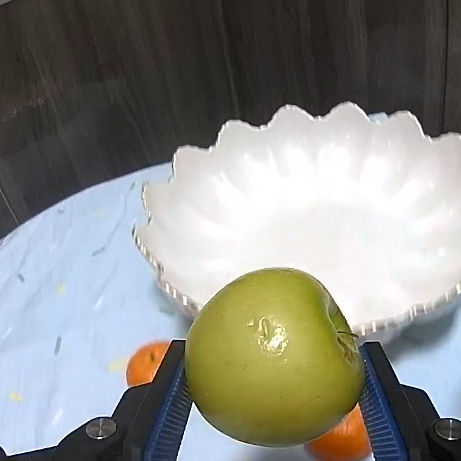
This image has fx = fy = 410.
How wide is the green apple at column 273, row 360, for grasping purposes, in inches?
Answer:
1.6 in
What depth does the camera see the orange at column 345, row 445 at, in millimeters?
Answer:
197 mm
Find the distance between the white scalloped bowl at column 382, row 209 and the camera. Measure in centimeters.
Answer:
37.1 cm
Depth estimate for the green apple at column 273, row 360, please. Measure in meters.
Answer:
0.087 m
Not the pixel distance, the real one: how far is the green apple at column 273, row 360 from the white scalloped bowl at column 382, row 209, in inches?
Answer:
12.0 in
